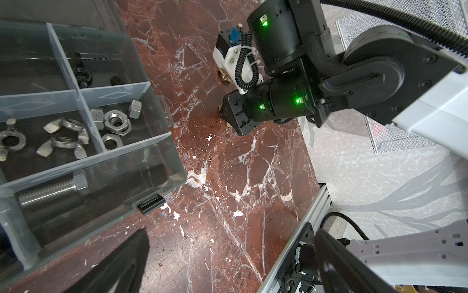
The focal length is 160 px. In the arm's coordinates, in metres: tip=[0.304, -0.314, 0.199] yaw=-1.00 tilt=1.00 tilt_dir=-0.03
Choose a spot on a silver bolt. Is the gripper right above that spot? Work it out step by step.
Silver bolt: at (43, 194)
Spot straight below the gripper: (142, 218)
Offset right in the picture ≈ -0.096 m
Offset up in the picture ≈ 0.027 m
Picture right, in the arm's axes = (cos(yaw), sin(yaw)) = (cos(-1.00), sin(-1.00)) = (0.540, -0.841)
Picture up, in the arm's axes = (-sin(yaw), cos(yaw)) = (0.841, 0.540)
Move = offset right × picture right + offset up × picture up = -0.096 × (0.540, -0.841) + 0.027 × (0.841, 0.540) = (-0.029, 0.095) m
Goal = tip + move = (0.304, -0.314) + (-0.029, 0.095) = (0.275, -0.219) m
Length of the move = √((-0.029)² + 0.095²) = 0.099 m
Lined up (within 0.02 m)? 0.099 ≥ 0.02, so no
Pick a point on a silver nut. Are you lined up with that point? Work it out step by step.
Silver nut: at (135, 106)
Spot straight below the gripper: (142, 218)
Offset right in the picture ≈ -0.035 m
Offset up in the picture ≈ 0.136 m
Picture right, in the arm's axes = (cos(yaw), sin(yaw)) = (cos(-1.00), sin(-1.00)) = (0.540, -0.841)
Picture up, in the arm's axes = (-sin(yaw), cos(yaw)) = (0.841, 0.540)
Move = offset right × picture right + offset up × picture up = -0.035 × (0.540, -0.841) + 0.136 × (0.841, 0.540) = (0.095, 0.103) m
Goal = tip + move = (0.304, -0.314) + (0.095, 0.103) = (0.399, -0.211) m
Length of the move = √(0.095² + 0.103²) = 0.140 m
Lined up (within 0.02 m)? 0.140 ≥ 0.02, so no
